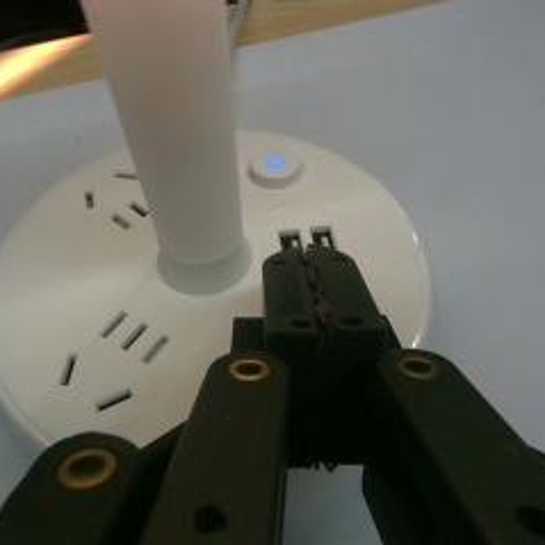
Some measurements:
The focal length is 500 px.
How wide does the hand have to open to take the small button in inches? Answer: 0.6 inches
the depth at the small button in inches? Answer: 5.8 inches
